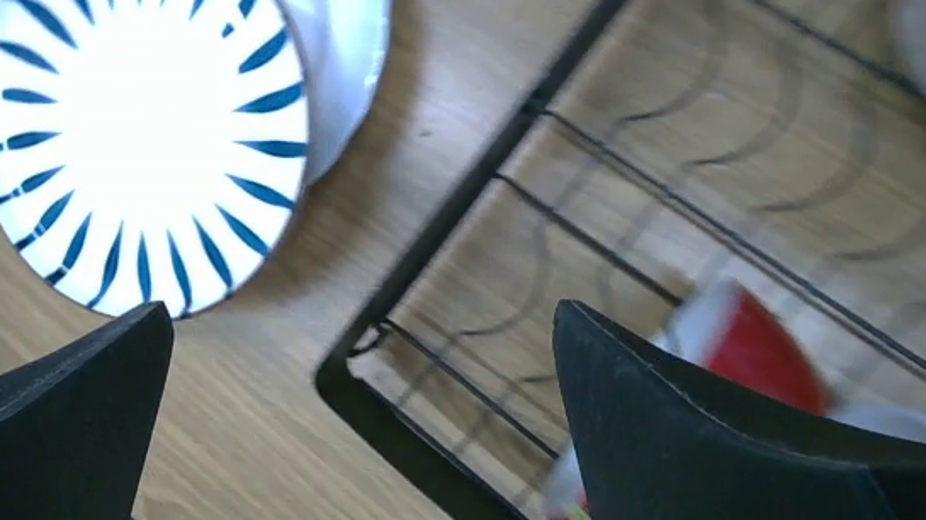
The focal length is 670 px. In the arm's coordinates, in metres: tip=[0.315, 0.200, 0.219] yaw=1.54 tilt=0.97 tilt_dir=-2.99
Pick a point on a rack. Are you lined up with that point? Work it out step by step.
Rack: at (724, 124)
Going straight down, the gripper lands at: (478, 296)
Offset right in the picture ≈ 0.118 m
Offset up in the picture ≈ 0.079 m
Picture right, in the arm's axes = (cos(yaw), sin(yaw)) = (cos(1.54), sin(1.54)) = (0.031, 1.000)
Picture up, in the arm's axes = (-sin(yaw), cos(yaw)) = (-1.000, 0.031)
Move = offset right × picture right + offset up × picture up = 0.118 × (0.031, 1.000) + 0.079 × (-1.000, 0.031) = (-0.075, 0.120) m
Target = tip + move = (0.315, 0.200) + (-0.075, 0.120) = (0.240, 0.320) m
Distance to move = √((-0.075)² + 0.120²) = 0.142 m
Lined up (within 0.02 m)? 0.142 ≥ 0.02, so no
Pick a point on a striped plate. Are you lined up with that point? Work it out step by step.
Striped plate: at (138, 102)
Going straight down, the gripper lands at: (478, 296)
Offset right in the picture ≈ -0.162 m
Offset up in the picture ≈ 0.100 m
Picture right, in the arm's axes = (cos(yaw), sin(yaw)) = (cos(1.54), sin(1.54)) = (0.031, 1.000)
Picture up, in the arm's axes = (-sin(yaw), cos(yaw)) = (-1.000, 0.031)
Move = offset right × picture right + offset up × picture up = -0.162 × (0.031, 1.000) + 0.100 × (-1.000, 0.031) = (-0.105, -0.159) m
Target = tip + move = (0.315, 0.200) + (-0.105, -0.159) = (0.210, 0.041) m
Distance to move = √((-0.105)² + (-0.159)²) = 0.191 m
Lined up (within 0.02 m)? 0.191 ≥ 0.02, so no
